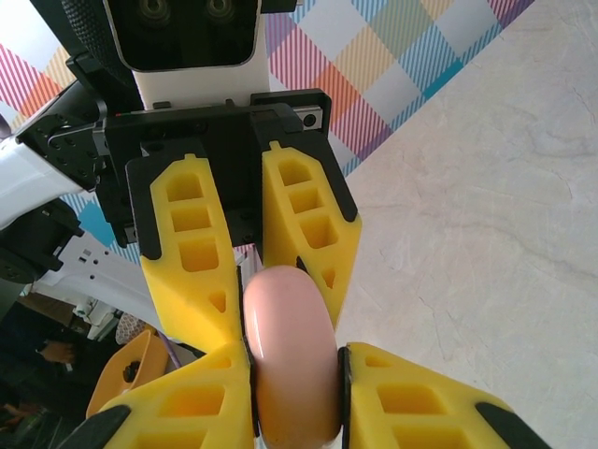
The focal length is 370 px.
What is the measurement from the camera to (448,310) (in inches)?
16.01

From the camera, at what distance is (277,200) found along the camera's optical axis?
11.9cm

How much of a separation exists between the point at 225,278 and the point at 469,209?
1.427 ft

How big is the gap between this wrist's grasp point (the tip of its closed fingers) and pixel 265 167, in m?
0.065

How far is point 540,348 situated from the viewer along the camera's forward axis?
32.1 cm

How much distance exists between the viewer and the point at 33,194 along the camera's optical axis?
285 millimetres

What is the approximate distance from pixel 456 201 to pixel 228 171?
0.412 meters

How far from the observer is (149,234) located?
105mm

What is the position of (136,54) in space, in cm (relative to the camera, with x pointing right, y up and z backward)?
(-4.8, 5.2, -11.1)

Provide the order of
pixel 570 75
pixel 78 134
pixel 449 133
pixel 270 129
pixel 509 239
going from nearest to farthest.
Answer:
pixel 270 129
pixel 78 134
pixel 509 239
pixel 570 75
pixel 449 133

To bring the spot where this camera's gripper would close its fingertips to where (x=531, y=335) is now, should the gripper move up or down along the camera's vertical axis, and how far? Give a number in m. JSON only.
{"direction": "down", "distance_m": 0.065}

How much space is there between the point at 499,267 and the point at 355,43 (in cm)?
46.6

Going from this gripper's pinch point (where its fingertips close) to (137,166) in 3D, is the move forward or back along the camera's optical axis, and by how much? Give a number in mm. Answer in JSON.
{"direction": "forward", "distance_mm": 25}

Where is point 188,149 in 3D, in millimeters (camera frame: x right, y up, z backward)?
(-37, 26, -127)

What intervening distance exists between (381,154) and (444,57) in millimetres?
223

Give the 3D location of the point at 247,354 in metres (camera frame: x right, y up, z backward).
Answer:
(-0.011, -0.029, -0.082)

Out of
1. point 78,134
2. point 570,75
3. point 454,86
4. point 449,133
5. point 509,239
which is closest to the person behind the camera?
point 78,134

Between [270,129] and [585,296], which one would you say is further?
[585,296]

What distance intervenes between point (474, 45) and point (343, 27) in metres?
0.257

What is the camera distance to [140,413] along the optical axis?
0.196ft

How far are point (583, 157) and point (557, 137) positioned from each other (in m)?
0.050

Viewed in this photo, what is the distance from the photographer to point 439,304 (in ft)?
1.372

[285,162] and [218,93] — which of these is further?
[218,93]

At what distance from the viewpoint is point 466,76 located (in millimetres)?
618

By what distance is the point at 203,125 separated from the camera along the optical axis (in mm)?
138

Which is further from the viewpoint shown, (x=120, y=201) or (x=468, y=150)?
(x=468, y=150)

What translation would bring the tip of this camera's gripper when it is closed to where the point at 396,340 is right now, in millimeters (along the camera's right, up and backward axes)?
(120, -101, -341)
